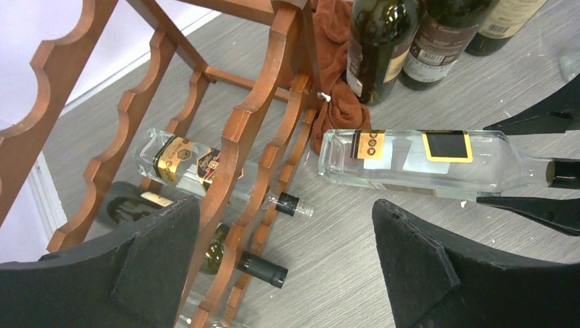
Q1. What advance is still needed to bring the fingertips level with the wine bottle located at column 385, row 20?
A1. Approximately 220 mm

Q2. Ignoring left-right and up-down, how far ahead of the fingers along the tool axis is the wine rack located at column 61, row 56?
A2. Approximately 175 mm

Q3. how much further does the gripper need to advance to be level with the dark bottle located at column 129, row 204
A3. Approximately 147 mm

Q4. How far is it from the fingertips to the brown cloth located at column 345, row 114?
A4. Approximately 326 mm

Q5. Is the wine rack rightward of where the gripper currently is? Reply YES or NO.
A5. NO

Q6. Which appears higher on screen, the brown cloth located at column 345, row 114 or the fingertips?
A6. The brown cloth located at column 345, row 114

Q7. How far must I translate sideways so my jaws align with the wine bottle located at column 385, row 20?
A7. 99 mm to the right

